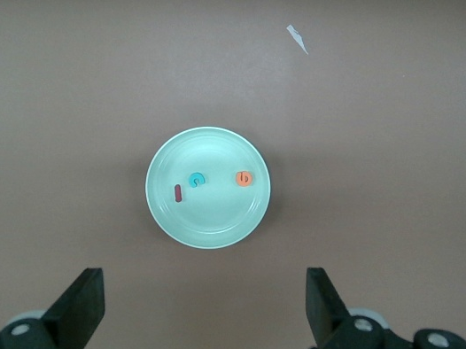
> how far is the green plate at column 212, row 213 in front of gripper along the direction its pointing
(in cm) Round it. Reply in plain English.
The fingertips would come level with the green plate at column 212, row 213 after a forward move of 40 cm.
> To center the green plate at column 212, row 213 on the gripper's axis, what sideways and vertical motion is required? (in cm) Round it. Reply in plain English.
The sideways and vertical offset from the gripper's axis to the green plate at column 212, row 213 is 2 cm to the left and 9 cm down.
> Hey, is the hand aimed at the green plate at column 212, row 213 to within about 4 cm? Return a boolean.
False
